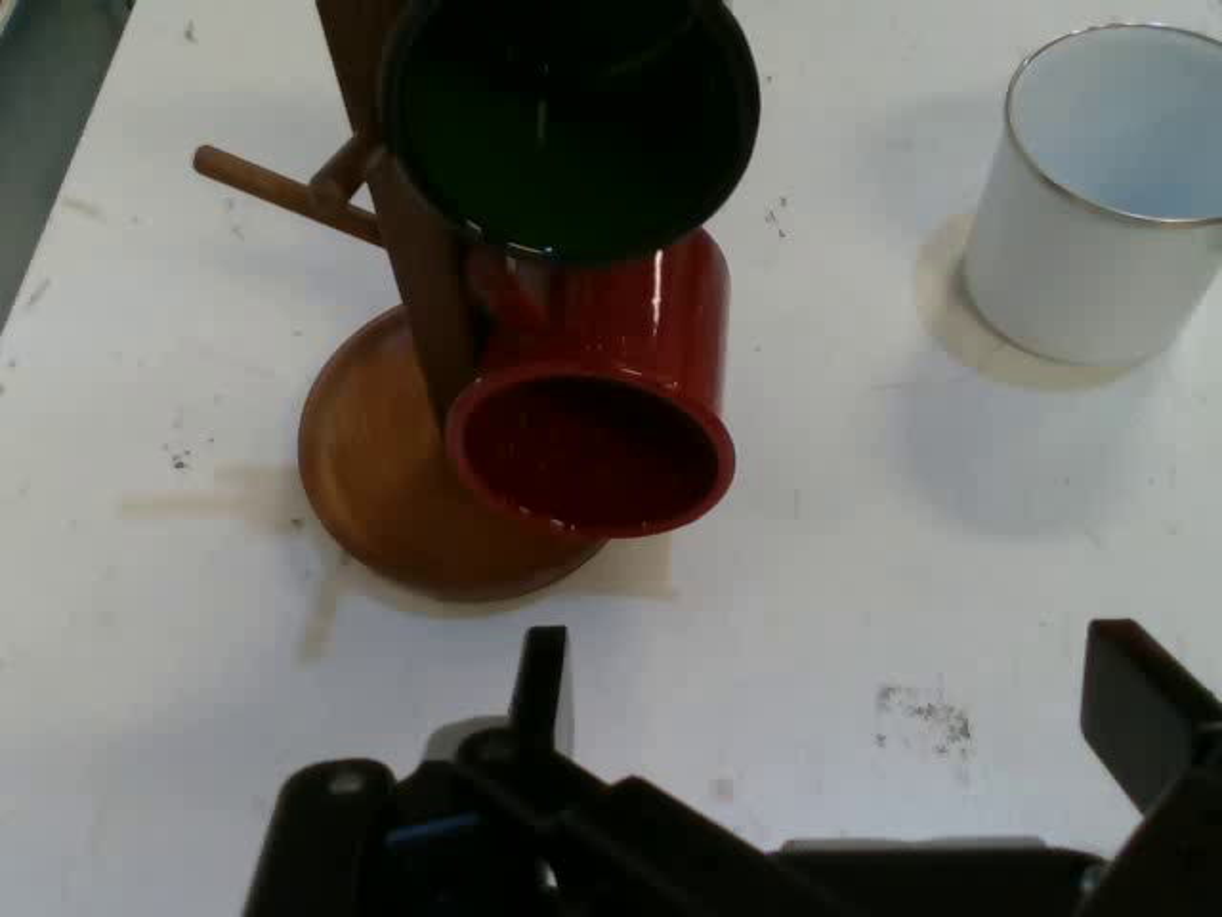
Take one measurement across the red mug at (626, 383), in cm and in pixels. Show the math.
True size: about 8.5 cm
Endpoints: (464, 389), (722, 381)
Apparent size = sqrt((722 - 464)^2 + (389 - 381)^2) = 258 px
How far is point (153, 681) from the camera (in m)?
0.45
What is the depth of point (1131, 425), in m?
0.49
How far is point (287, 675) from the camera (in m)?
0.45
